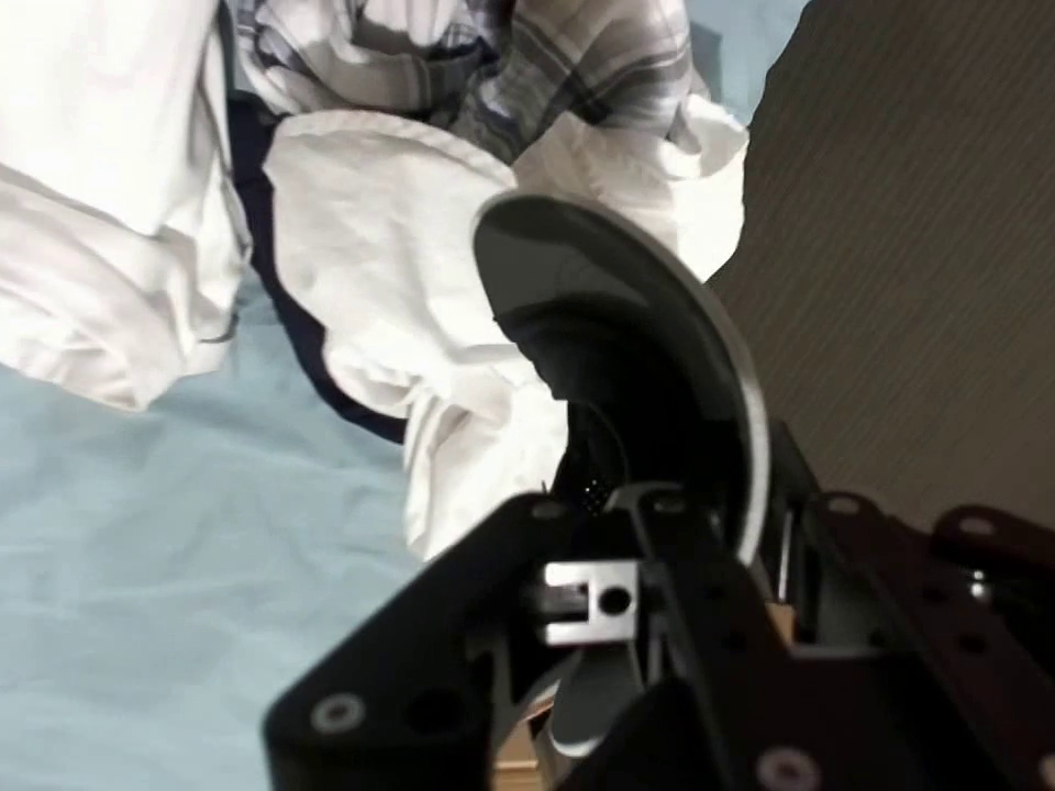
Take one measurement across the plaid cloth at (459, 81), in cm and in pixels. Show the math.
Real size ≈ 23.4 cm
Opposite edges: (252, 81), (697, 81)
Size in the image = 697 − 252 = 445 px
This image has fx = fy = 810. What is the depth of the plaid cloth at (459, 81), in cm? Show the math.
Distance from the camera = focal length × real size / size in the image = 810 × 23.4 / 445 = 42.6 cm
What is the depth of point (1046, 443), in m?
2.22
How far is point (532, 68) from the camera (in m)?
0.38
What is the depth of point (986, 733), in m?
0.07
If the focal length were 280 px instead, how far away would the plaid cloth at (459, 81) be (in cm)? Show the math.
Distance from the camera = focal length × real size / size in the image = 280 × 23.4 / 445 = 14.7 cm
